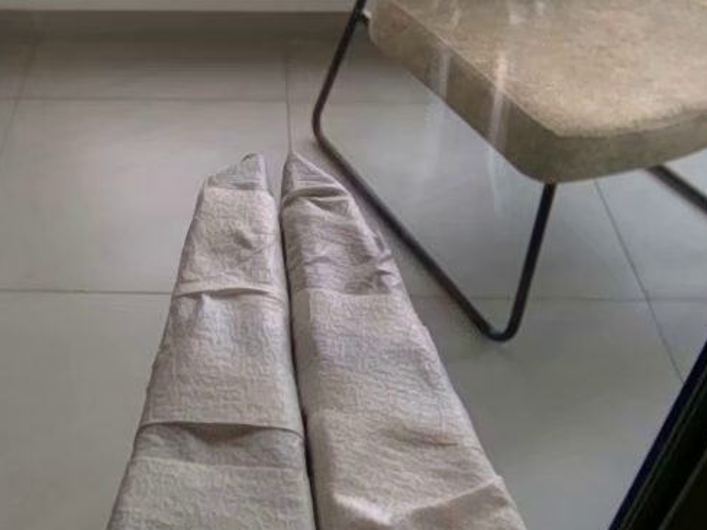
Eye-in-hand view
The spot at pixel 329,139 has a depth from the camera of 1.77 m.
The range from the camera to the spot at pixel 47,396 is 1.32 m.
The distance of the spot at pixel 329,139 from the spot at pixel 328,15 is about 0.38 m.
